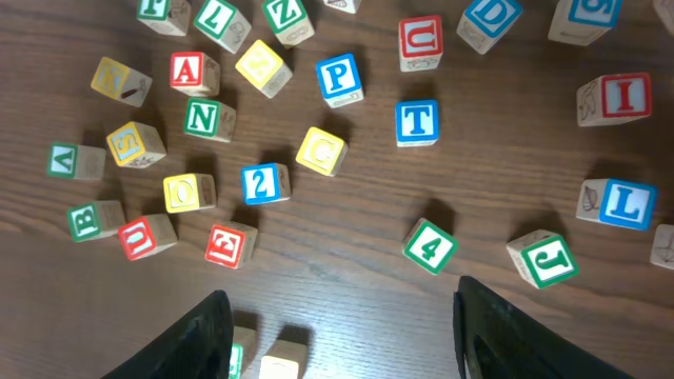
The arm sets a ruler down so it separates the wooden cube @ <118, 80> from the yellow block @ <260, 62>. Which side of the ruler is the wooden cube @ <118, 80> on in the image, right or left?
Left.
Would swinging the camera right bring the wooden cube @ <118, 80> closer to the middle of the image?
No.
Which way, right or left, would I slide the gripper in a photo edit to move it toward the yellow block @ <260, 62>?
Left.
